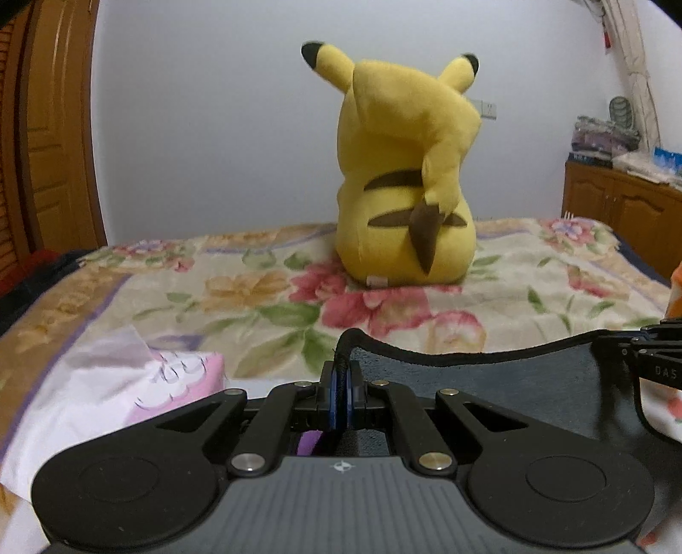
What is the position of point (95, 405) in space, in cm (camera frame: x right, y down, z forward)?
(-15.1, 6.6, 13.9)

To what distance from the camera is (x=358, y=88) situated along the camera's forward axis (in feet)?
1.249

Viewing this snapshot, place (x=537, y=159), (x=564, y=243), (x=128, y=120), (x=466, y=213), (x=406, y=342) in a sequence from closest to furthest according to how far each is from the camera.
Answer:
(x=406, y=342) < (x=466, y=213) < (x=564, y=243) < (x=128, y=120) < (x=537, y=159)

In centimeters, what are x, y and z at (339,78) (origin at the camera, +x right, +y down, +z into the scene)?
(-1.1, -40.3, 48.9)

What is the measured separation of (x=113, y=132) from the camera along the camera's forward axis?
3.743ft

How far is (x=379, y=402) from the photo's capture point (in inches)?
4.00

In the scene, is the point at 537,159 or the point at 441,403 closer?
the point at 441,403

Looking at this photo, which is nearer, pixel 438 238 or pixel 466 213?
pixel 438 238

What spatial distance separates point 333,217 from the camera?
147.7 centimetres

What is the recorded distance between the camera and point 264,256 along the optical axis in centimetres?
62.0

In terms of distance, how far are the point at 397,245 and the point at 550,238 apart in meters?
0.540

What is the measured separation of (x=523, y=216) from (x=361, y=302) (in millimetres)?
1569

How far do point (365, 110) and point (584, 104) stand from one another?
185.3 centimetres

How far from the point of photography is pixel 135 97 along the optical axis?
3.548 ft

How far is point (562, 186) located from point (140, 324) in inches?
80.10

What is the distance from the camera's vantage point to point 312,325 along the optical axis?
1.303 ft

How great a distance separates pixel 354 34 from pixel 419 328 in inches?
55.93

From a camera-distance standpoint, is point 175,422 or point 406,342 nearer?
point 175,422

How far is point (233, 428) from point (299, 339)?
0.292 m

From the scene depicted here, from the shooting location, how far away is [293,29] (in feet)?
3.443

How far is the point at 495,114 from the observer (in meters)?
1.297

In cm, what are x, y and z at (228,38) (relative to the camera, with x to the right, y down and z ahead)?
(-53.7, -118.9, 102.7)

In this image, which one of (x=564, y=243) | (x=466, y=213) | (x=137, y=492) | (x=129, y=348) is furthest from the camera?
(x=564, y=243)
